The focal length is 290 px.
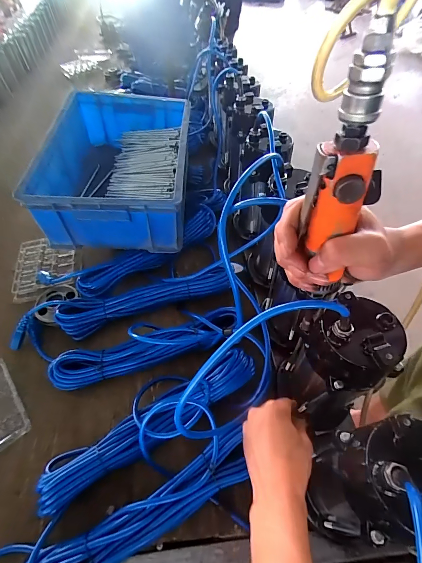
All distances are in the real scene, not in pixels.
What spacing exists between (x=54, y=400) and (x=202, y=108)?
3.554 ft

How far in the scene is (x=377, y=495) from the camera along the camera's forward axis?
0.745 feet

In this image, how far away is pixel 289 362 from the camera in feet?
1.497

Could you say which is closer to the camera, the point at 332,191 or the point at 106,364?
the point at 332,191

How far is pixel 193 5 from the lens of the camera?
113.6 centimetres

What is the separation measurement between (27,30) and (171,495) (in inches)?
96.62

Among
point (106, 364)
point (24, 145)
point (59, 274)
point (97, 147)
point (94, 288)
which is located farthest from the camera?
point (24, 145)

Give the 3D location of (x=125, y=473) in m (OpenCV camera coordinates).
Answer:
(-0.127, 0.286, 0.439)

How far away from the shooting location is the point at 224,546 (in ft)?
1.272

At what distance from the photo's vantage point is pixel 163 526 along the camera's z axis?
0.372m

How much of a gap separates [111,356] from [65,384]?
81 millimetres

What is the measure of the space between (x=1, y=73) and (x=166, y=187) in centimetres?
137.5

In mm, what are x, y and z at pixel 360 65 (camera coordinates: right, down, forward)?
(81, -117, 160)

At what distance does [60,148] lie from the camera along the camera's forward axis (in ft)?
2.196

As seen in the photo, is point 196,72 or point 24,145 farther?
point 24,145

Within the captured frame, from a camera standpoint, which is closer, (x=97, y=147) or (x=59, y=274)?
(x=59, y=274)

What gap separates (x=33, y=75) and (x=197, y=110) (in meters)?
1.071

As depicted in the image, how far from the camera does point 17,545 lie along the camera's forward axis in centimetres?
39.8

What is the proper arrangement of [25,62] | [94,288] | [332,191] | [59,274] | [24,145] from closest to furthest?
[332,191] < [94,288] < [59,274] < [24,145] < [25,62]

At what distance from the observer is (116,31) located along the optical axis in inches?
80.58

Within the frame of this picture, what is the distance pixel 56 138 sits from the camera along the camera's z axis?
0.656 meters

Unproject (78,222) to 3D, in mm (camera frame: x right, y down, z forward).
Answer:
(-257, -115, 573)

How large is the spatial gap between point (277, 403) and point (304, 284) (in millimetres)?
163
